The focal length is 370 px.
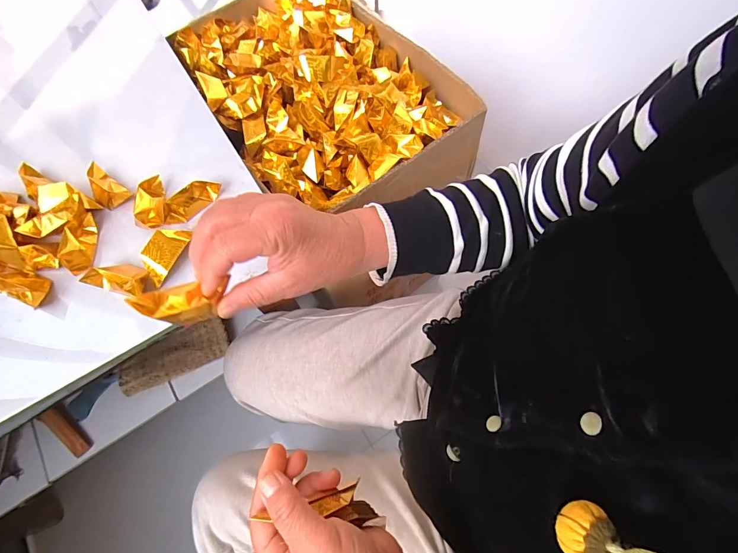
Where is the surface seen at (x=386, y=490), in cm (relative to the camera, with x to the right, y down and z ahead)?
(1.9, 23.4, 40.1)

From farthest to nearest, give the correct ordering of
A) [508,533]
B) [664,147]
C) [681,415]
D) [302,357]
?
[302,357] → [508,533] → [664,147] → [681,415]

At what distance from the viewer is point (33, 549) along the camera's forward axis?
71.8cm

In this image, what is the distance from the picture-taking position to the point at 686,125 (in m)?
0.18

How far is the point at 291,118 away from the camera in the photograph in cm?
53.0

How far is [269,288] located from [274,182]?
0.26 metres

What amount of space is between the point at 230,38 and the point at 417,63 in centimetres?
30.4

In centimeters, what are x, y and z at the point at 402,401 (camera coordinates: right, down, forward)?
(4.1, 15.3, 44.9)

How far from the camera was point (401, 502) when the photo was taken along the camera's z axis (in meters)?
0.39

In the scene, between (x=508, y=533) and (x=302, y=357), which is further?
(x=302, y=357)

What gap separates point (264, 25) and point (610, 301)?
641 millimetres

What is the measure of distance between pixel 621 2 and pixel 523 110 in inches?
9.77

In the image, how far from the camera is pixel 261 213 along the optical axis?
26.1 cm

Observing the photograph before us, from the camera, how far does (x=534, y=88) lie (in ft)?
2.54

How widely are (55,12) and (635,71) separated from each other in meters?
1.05

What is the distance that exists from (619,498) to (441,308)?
29.6 centimetres

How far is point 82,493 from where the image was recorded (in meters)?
0.78

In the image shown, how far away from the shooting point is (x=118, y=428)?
552 millimetres

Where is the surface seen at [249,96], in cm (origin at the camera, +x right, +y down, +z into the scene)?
(-16.5, -25.0, 51.0)

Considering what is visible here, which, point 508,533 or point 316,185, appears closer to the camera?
point 508,533

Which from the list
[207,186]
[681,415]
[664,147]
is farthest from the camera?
[207,186]

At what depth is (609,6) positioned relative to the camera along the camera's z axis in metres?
0.60

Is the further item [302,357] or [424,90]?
[424,90]
